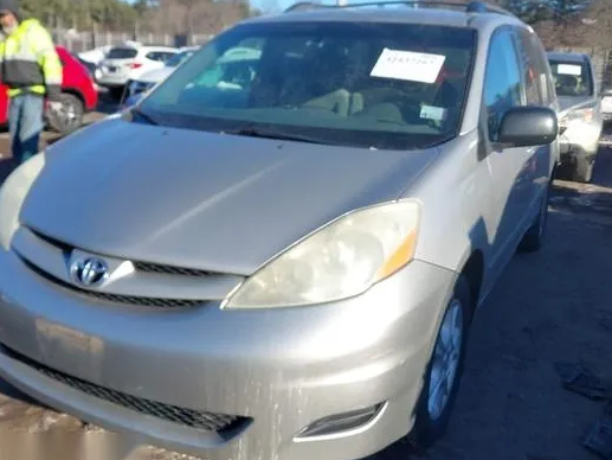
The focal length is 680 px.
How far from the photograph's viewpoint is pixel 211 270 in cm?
212

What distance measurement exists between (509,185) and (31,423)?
2.55 m

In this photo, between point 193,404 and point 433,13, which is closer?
point 193,404

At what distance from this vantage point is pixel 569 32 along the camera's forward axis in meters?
29.4

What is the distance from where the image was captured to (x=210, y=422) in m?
2.18

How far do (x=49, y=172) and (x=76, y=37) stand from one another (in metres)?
45.5

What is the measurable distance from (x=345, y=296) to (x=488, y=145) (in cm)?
136

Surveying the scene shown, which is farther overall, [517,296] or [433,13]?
[517,296]

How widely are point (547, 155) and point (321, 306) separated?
324 centimetres

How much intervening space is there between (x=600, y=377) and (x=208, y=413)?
2323 millimetres

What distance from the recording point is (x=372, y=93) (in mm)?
3237

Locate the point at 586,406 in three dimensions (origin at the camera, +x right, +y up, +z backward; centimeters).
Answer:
(133, -83, -327)

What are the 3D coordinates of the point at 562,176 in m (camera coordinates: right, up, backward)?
(3.32, 0.70, -8.86)

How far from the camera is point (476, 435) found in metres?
2.95

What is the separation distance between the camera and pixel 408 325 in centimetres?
221

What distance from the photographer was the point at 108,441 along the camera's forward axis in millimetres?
2619

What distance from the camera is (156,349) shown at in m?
2.05

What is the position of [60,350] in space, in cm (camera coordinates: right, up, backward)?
(-81, -40, -221)

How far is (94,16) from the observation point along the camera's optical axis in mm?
71584

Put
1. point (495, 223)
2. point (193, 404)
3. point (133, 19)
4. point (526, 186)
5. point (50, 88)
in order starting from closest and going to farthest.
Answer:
point (193, 404) → point (495, 223) → point (526, 186) → point (50, 88) → point (133, 19)

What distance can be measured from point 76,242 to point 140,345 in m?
0.46

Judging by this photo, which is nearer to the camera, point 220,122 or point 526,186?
point 220,122

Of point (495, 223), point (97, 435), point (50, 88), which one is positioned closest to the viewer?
point (97, 435)
